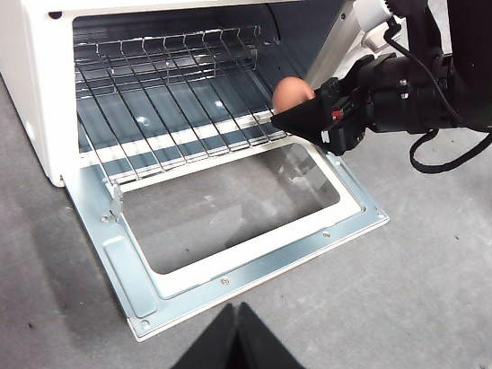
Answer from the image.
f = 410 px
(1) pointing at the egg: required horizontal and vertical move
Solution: right: 5.6 centimeters, then up: 4.3 centimeters
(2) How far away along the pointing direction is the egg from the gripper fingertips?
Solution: 33.5 centimeters
